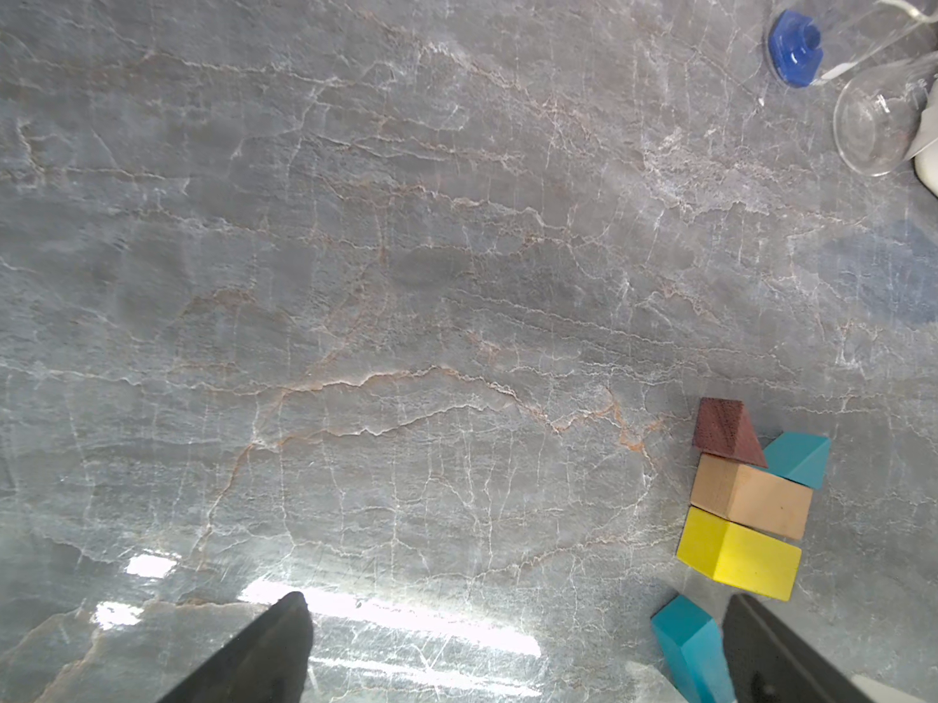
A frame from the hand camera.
What's the horizontal offset of the teal triangle at 795,454 from the tool tip in this view? (in centimeters) 16.7 cm to the right
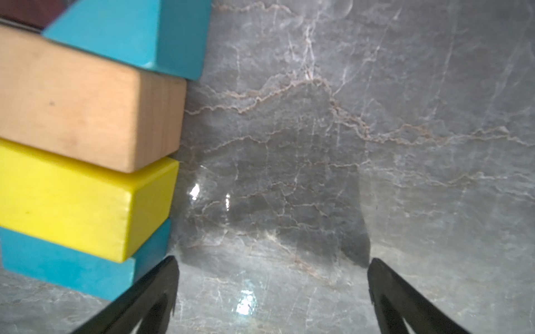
What's the horizontal offset of the yellow cube from the tool tip in this view? (in centimeters) 5.7 cm to the left
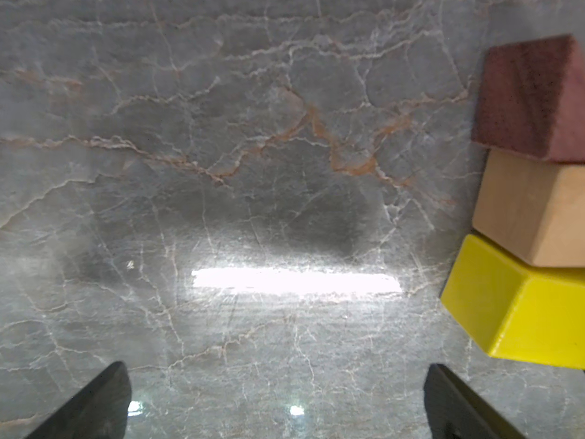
What's the horizontal offset of the yellow cube at 573,317 from the tool tip in this view? (in centimeters) 9.3 cm to the right
